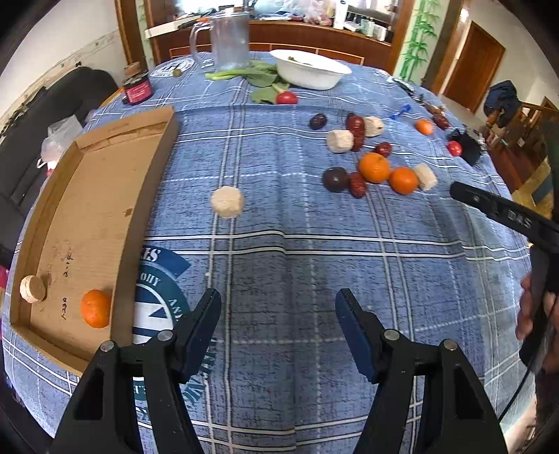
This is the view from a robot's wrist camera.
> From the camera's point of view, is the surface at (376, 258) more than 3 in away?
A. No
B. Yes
B. Yes
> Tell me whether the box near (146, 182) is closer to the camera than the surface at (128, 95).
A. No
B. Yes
B. Yes
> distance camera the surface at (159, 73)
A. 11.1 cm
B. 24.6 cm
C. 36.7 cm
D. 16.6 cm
C. 36.7 cm
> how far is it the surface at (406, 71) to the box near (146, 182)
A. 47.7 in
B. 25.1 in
A. 47.7 in
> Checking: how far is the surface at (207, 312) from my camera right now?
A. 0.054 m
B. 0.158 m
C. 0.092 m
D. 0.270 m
C. 0.092 m
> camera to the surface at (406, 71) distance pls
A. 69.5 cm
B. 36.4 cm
A. 69.5 cm
